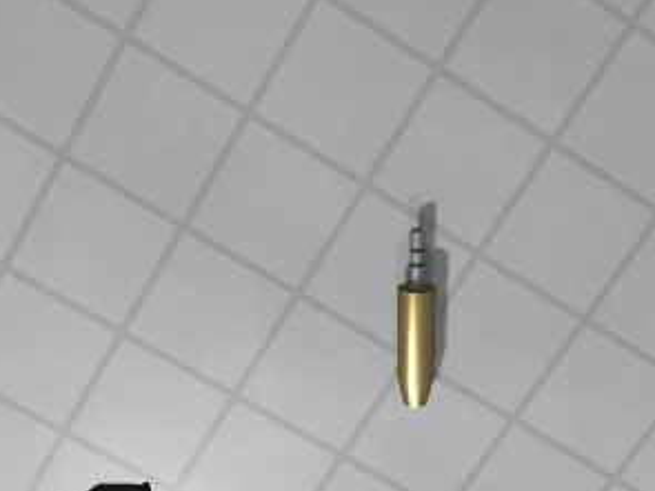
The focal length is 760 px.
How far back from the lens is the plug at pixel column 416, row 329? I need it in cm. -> The depth is 17.5 cm.
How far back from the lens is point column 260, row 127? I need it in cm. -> The depth is 17.6 cm.
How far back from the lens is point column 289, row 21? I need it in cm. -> The depth is 16.9 cm.
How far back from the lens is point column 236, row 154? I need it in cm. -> The depth is 17.8 cm.
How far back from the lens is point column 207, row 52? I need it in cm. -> The depth is 17.3 cm.
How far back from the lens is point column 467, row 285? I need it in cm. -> The depth is 18.0 cm.
